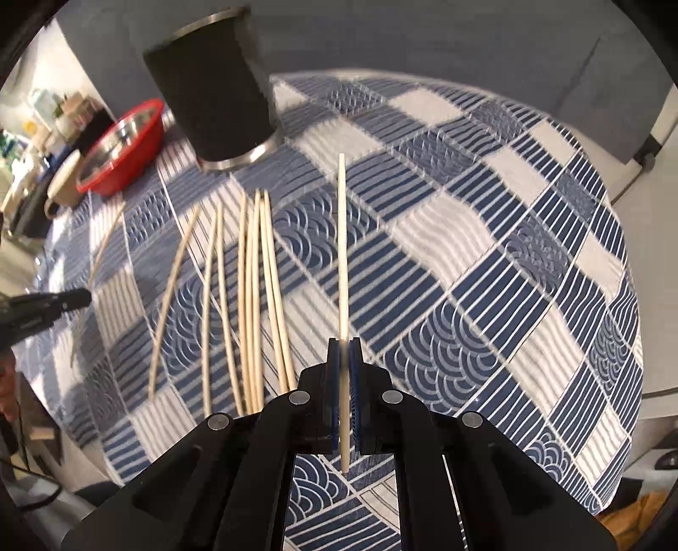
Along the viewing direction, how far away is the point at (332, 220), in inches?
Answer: 9.1in
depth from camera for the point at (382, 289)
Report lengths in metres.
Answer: 0.206m
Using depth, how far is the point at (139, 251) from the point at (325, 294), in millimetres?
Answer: 228mm
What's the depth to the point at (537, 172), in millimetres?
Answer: 246mm
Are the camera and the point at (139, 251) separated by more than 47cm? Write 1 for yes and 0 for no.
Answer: 0
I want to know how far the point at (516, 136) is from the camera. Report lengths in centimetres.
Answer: 26.9cm
